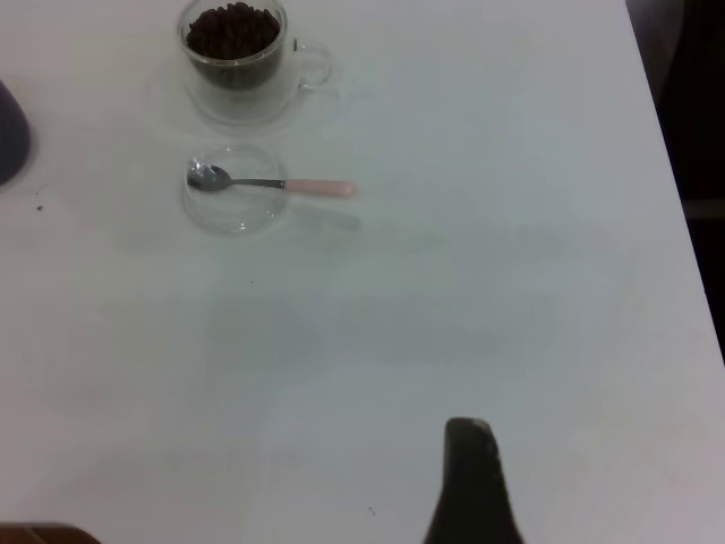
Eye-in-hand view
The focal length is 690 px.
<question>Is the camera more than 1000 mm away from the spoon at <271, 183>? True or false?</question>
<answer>False.</answer>
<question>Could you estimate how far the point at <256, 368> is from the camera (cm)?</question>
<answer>48.4 cm.</answer>
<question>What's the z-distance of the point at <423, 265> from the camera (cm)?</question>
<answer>52.2 cm.</answer>
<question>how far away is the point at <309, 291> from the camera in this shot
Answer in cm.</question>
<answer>51.2 cm.</answer>
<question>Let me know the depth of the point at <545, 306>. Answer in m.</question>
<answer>0.506 m.</answer>
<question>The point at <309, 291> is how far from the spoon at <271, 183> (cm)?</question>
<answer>10.4 cm.</answer>
